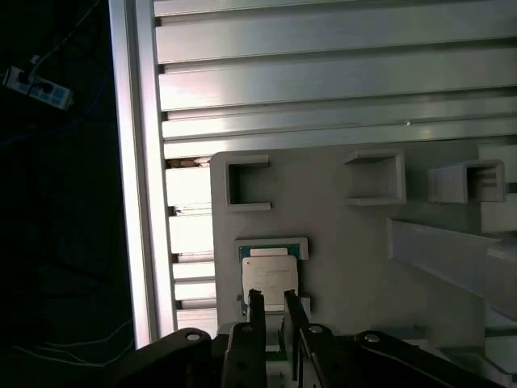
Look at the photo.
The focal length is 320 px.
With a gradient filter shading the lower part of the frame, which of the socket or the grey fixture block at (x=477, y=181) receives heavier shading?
the grey fixture block
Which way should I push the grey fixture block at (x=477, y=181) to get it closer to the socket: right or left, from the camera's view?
left
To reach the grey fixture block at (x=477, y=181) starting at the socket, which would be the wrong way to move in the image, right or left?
left
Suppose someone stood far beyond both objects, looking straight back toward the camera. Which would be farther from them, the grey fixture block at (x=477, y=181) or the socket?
the grey fixture block
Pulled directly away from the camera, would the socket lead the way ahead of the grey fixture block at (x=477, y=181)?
yes
